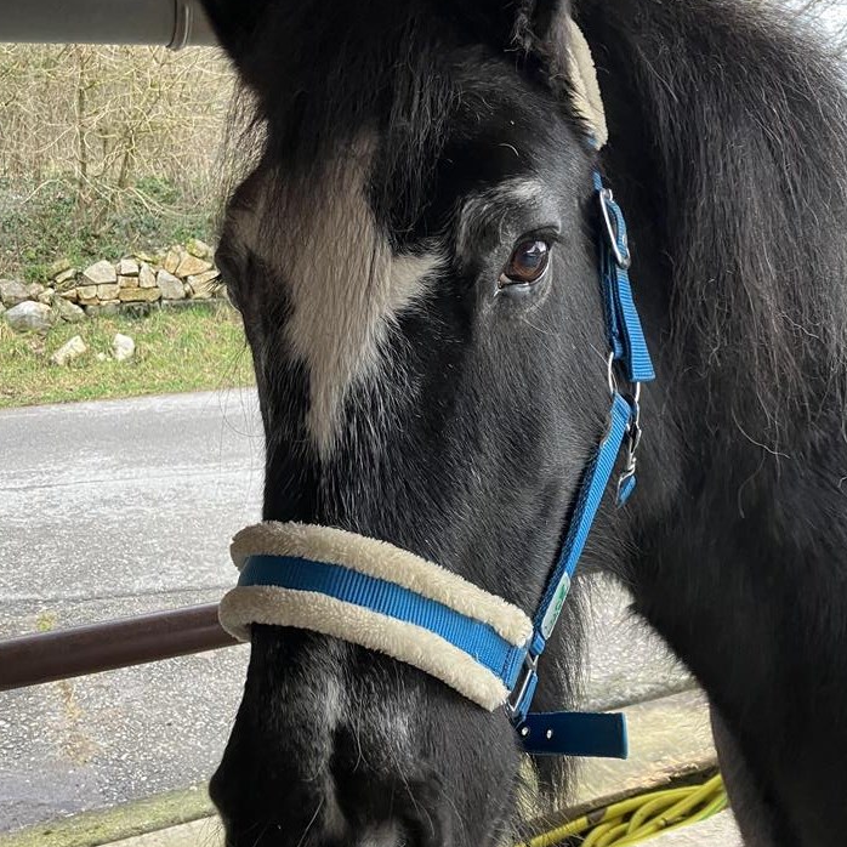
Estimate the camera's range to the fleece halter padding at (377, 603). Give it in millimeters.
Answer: 888 mm
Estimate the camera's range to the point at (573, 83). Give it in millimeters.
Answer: 994 mm
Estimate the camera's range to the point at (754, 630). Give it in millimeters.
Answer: 1148 mm
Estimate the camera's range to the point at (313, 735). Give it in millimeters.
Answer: 877 mm
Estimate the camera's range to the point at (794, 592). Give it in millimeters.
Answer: 1122 mm
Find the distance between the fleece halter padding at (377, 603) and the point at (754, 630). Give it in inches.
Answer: 16.1 in
